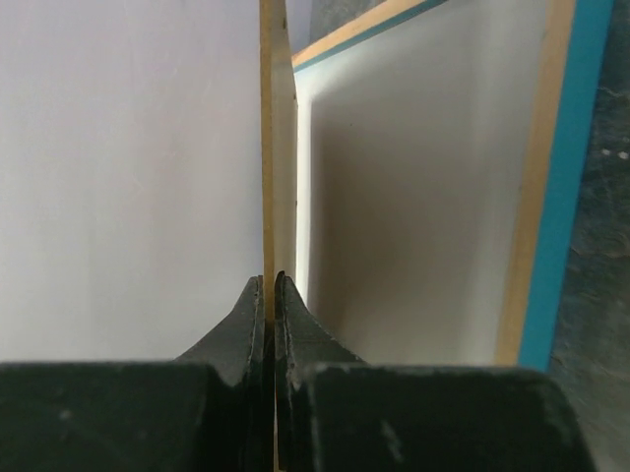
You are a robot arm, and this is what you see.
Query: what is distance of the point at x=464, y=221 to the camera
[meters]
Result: Somewhere near 0.275 meters.
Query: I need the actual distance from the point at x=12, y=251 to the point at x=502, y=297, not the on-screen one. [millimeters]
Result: They're about 586 millimeters apart.
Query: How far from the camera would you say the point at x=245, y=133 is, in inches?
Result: The point at x=245, y=133 sits about 23.4 inches away.
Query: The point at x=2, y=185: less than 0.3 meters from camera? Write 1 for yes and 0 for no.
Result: 0
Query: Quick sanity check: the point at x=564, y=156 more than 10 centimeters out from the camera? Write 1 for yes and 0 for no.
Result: 1
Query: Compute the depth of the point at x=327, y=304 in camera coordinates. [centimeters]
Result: 48.0 centimeters.
